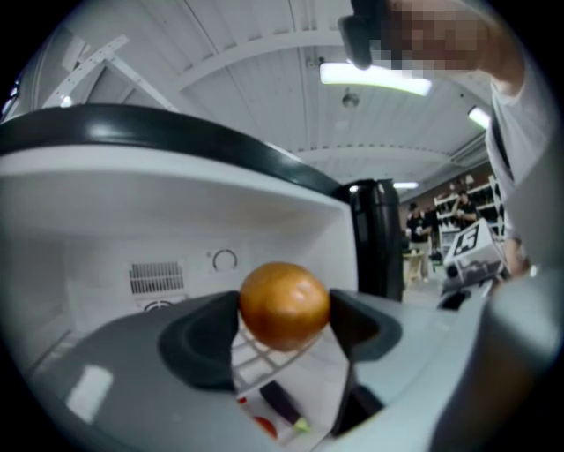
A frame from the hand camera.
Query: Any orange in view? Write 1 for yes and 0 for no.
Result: 1
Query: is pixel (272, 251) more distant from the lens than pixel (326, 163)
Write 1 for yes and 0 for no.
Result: 0
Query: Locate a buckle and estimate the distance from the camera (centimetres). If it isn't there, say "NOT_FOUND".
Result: NOT_FOUND
